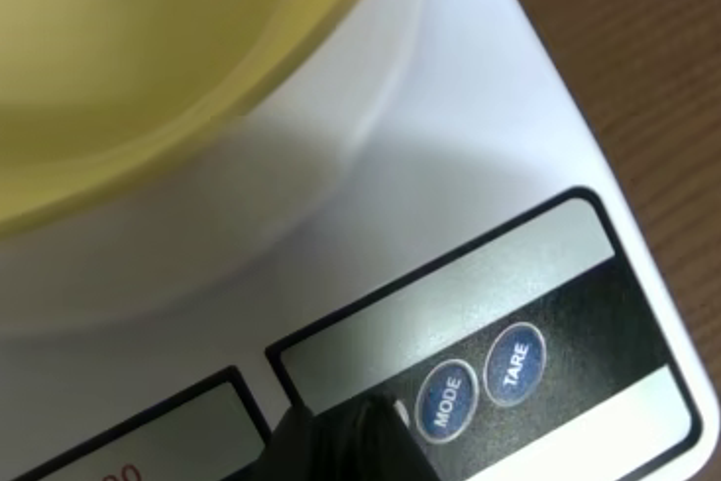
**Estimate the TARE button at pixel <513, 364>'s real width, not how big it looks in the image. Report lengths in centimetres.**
1.1 cm.

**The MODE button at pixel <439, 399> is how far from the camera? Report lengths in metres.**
0.115 m.

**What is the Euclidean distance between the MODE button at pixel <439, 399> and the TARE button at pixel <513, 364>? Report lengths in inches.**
0.6 in.

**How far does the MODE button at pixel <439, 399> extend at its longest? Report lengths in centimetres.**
1.4 cm.

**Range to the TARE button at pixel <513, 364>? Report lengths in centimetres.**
11.6 cm.

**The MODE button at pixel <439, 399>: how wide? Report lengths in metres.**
0.010 m.

